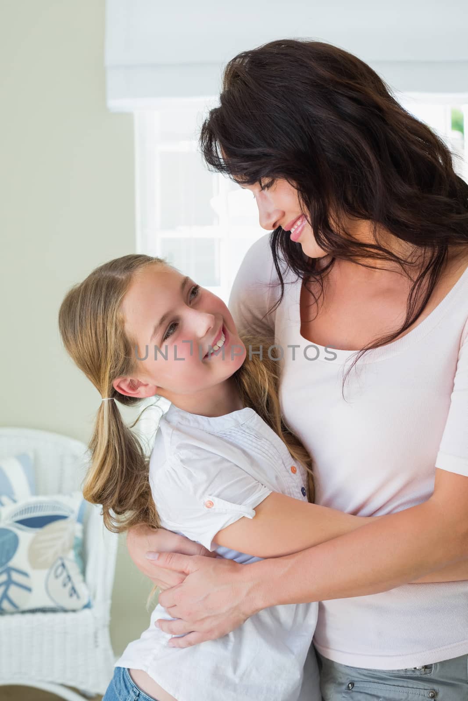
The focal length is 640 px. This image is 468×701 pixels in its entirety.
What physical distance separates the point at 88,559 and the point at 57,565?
15 cm

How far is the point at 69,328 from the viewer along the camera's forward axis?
4.38 ft

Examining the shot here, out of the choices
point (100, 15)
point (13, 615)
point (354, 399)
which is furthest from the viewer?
point (100, 15)

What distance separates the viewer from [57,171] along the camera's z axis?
2836mm

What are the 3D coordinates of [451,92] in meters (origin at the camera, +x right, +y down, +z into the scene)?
(0.89, -1.05, 2.61)

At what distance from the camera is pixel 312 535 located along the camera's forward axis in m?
1.03

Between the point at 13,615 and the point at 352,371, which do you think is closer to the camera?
the point at 352,371

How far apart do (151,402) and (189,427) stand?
4.67 feet

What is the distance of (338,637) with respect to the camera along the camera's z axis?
1.11 metres

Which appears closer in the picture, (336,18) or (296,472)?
(296,472)

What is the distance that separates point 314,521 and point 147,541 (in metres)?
0.36

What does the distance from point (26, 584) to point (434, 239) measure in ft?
6.44

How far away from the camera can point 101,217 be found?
2.84 meters

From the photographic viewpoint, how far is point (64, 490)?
279 cm

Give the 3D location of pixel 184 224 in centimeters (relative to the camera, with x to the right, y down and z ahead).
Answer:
(-22, -56, 287)

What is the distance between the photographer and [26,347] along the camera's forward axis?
2.92 m

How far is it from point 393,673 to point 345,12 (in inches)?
94.7

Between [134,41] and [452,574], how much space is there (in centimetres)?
236

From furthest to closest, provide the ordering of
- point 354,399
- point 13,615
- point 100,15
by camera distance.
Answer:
point 100,15
point 13,615
point 354,399

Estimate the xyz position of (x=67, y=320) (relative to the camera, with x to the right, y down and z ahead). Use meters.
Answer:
(-0.35, -0.06, 1.33)

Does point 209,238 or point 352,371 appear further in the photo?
point 209,238

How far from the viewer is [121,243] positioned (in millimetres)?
2848

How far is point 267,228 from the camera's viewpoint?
1.18 m
